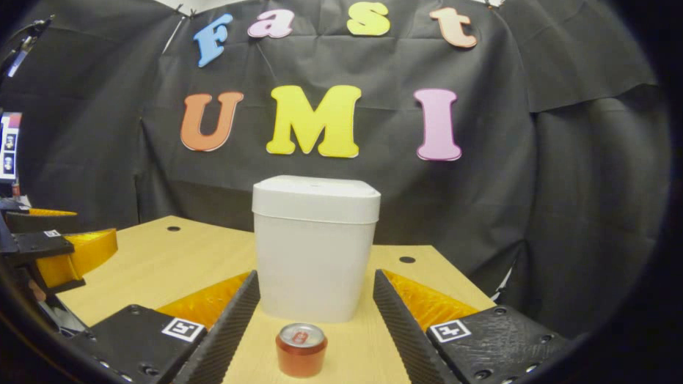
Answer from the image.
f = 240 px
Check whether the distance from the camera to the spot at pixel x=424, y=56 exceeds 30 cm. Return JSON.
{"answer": true}
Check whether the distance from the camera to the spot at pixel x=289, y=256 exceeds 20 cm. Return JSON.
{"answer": true}
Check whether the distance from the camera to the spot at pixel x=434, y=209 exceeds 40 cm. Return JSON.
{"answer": true}
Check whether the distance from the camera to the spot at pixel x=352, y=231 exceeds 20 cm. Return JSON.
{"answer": true}
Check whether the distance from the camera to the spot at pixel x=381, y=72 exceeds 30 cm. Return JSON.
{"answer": true}
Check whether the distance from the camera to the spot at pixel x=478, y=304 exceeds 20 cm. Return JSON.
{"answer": true}
